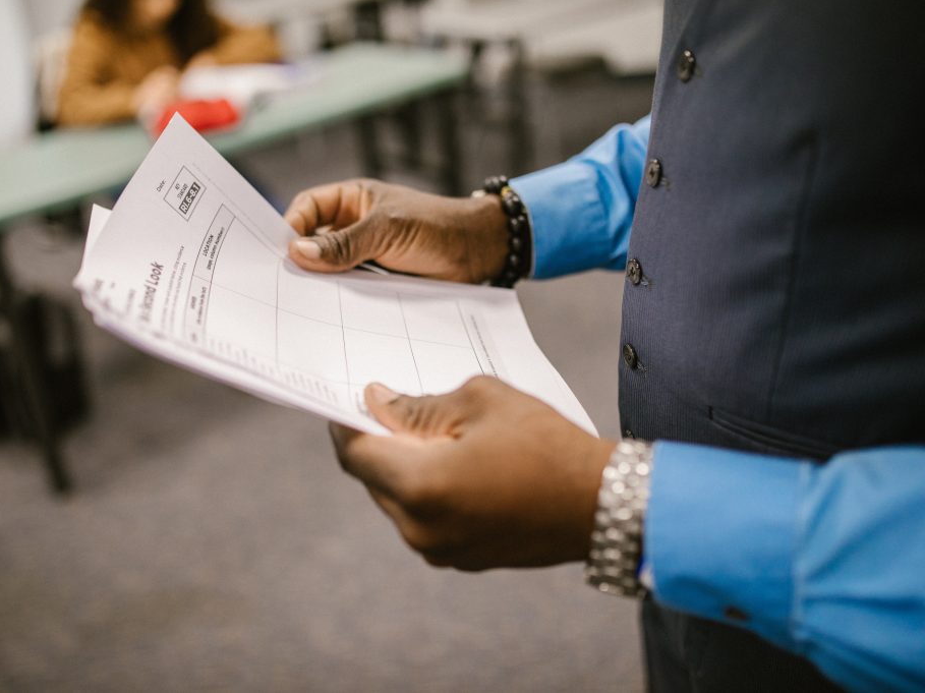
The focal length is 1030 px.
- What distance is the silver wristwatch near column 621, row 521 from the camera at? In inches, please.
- 16.3 inches or so.
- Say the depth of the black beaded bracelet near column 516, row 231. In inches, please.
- 23.7 inches or so.
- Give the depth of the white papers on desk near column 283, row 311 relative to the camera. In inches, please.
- Estimated at 19.4 inches.
